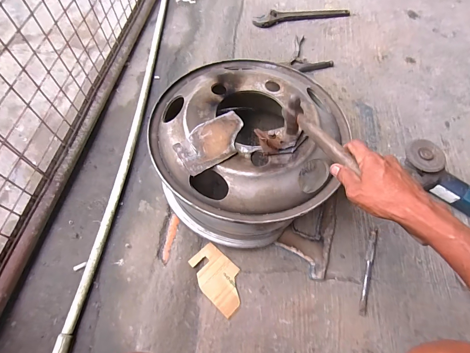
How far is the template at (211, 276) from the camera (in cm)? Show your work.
Edges: (193, 255), (239, 306)
Actual size ≈ 15.2 cm
Size in the image = √((239 − 193)² + (306 − 255)²) = 69 px
Focal length ≈ 280 px
Depth = focal length × actual size ÷ size in the image = 280 × 15.2 ÷ 69 = 61.7 cm
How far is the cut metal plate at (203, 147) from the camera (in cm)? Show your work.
Edges: (179, 158), (243, 121)
Actual size ≈ 14.1 cm
Size in the image = √((243 − 179)² + (158 − 121)²) = 74 px
Depth = focal length × actual size ÷ size in the image = 280 × 14.1 ÷ 74 = 53.4 cm
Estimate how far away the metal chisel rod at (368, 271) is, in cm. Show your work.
Edges: (375, 228), (361, 315)
Actual size ≈ 20.1 cm
Size in the image = √((375 − 361)² + (315 − 228)²) = 88 px
Depth = focal length × actual size ÷ size in the image = 280 × 20.1 ÷ 88 = 64.0 cm
